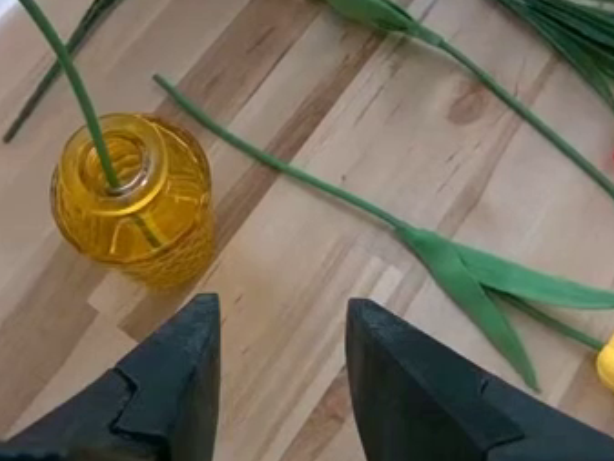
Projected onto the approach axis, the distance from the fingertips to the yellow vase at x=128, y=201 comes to 0.134 meters.
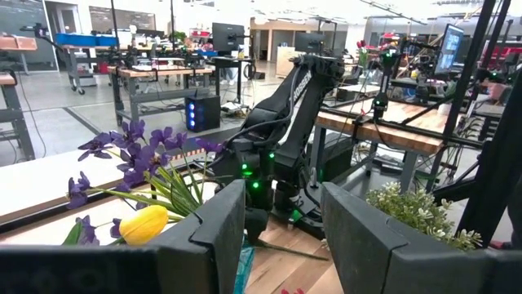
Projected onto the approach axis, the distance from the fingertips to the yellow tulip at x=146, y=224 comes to 0.189 meters.
